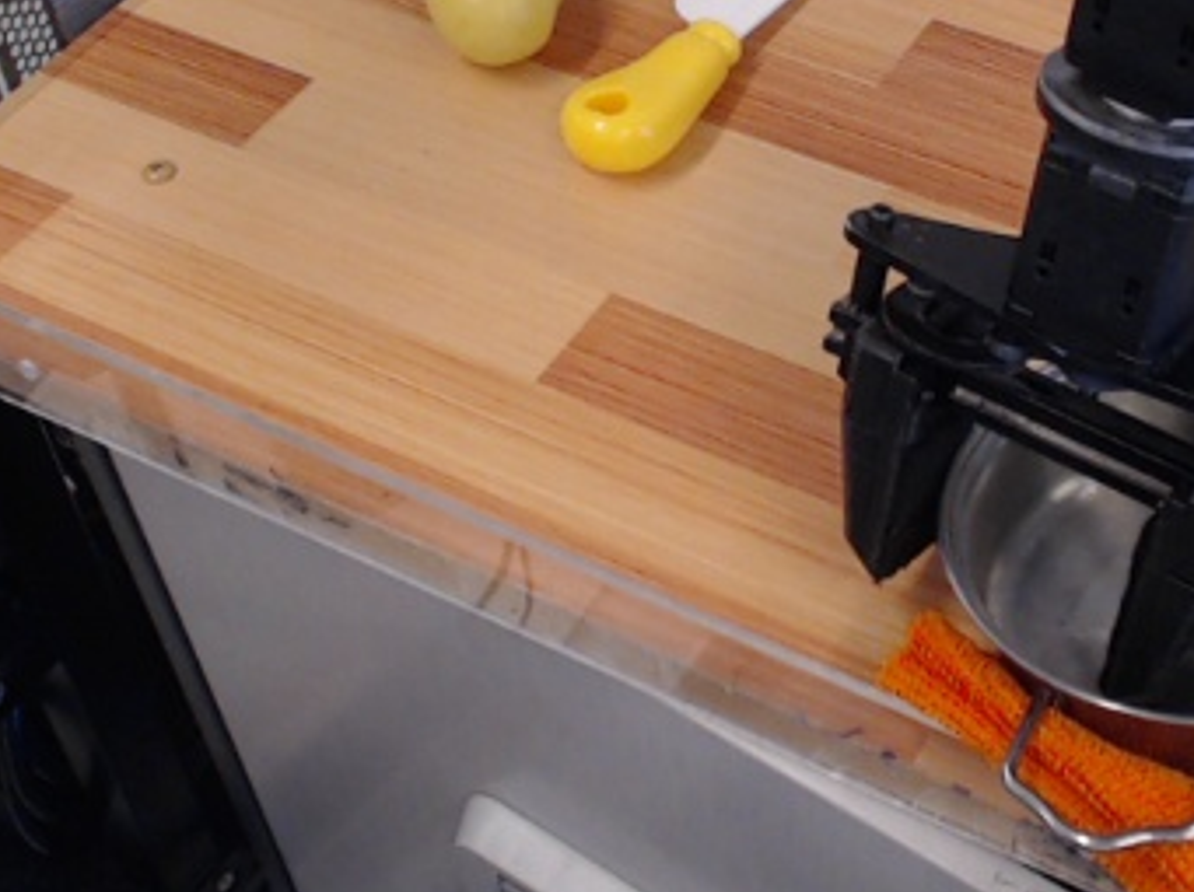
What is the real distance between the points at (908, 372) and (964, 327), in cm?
2.2
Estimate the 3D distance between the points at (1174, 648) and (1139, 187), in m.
0.085
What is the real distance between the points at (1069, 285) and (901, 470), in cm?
5.5
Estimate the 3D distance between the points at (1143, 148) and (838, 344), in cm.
8.8
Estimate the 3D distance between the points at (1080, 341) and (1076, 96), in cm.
4.5
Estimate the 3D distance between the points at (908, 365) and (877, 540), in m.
0.039
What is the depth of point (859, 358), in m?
0.386
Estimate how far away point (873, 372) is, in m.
0.385
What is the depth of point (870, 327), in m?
0.387
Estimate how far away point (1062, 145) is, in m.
0.351
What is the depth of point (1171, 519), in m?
0.362
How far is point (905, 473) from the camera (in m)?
0.395
